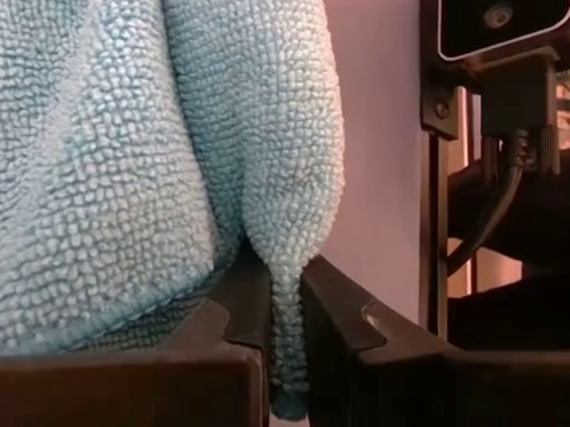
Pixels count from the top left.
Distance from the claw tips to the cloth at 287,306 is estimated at 2.1 cm.
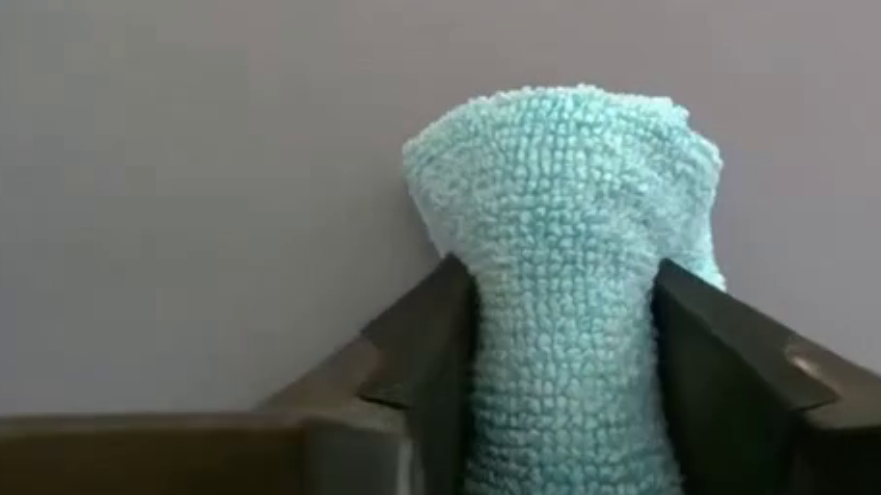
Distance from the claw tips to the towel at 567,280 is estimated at 2.0 cm.
